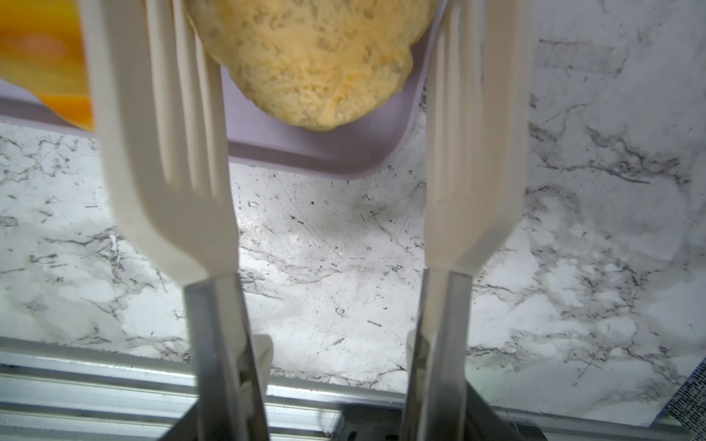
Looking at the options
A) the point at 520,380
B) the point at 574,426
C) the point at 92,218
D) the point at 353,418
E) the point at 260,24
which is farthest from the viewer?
the point at 574,426

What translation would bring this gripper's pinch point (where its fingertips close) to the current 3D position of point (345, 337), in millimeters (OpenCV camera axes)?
(3, 33, 79)

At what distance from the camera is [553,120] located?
14.6cm

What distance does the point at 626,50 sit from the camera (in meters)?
0.14

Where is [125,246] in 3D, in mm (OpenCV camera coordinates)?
(-119, 18, 136)

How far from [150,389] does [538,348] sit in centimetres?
29.2

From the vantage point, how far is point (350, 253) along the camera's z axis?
0.507 ft

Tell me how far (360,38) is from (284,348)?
0.17 m

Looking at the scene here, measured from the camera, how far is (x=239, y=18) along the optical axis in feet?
0.22

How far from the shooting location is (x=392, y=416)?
0.20 metres

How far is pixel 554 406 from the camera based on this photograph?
227 millimetres

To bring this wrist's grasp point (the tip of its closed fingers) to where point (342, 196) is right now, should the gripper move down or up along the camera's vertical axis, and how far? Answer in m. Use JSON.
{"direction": "up", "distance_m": 0.059}

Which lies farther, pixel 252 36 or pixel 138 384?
pixel 138 384

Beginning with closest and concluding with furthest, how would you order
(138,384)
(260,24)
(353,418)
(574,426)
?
1. (260,24)
2. (138,384)
3. (353,418)
4. (574,426)

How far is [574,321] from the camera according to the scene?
0.20 m

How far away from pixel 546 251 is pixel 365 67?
18.0cm

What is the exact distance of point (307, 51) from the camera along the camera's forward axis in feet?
0.25

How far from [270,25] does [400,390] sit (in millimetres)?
231

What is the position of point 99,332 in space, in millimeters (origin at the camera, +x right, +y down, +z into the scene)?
(-146, 69, 149)

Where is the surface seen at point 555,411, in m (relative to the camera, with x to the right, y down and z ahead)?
(0.198, 0.174, 0.229)

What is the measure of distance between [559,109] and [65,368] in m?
0.33

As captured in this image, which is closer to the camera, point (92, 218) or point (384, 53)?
point (384, 53)

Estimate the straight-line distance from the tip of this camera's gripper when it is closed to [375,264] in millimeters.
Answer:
71

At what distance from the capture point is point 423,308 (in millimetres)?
68

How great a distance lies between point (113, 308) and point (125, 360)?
0.04 meters

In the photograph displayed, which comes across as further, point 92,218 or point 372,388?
point 372,388

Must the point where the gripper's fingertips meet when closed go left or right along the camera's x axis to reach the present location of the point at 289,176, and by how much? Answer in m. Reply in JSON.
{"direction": "left", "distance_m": 0.028}
